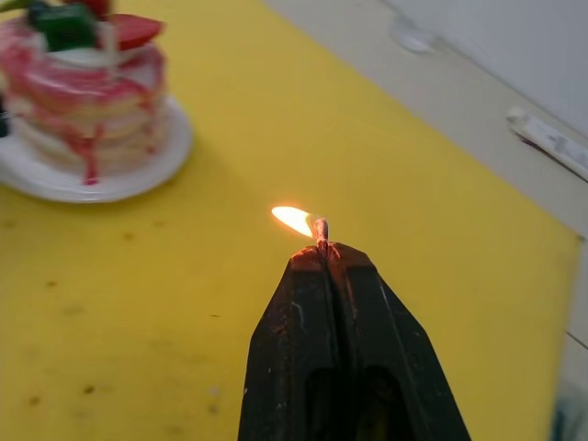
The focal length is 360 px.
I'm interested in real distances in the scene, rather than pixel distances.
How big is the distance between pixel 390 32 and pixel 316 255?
1.805ft

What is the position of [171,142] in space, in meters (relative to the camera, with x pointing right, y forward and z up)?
(-0.080, 0.230, 0.049)

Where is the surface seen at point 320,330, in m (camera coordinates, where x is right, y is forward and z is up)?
(0.004, 0.064, -0.020)

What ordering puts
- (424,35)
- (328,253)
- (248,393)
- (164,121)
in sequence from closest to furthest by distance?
(248,393) < (328,253) < (164,121) < (424,35)

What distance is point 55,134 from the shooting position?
182 millimetres

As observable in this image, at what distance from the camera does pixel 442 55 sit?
0.56 metres

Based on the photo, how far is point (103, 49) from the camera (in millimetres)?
169

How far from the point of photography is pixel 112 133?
7.44 inches

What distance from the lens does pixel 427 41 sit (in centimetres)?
51.3

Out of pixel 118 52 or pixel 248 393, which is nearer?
pixel 248 393

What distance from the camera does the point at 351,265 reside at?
81 millimetres

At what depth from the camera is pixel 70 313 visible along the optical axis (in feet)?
0.57

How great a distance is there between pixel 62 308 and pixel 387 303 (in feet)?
0.56

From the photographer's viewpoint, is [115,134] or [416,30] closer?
[115,134]

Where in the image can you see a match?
(321, 231)

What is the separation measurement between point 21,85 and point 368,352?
20.0cm

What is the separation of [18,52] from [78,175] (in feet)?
0.21

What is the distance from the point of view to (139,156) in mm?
209
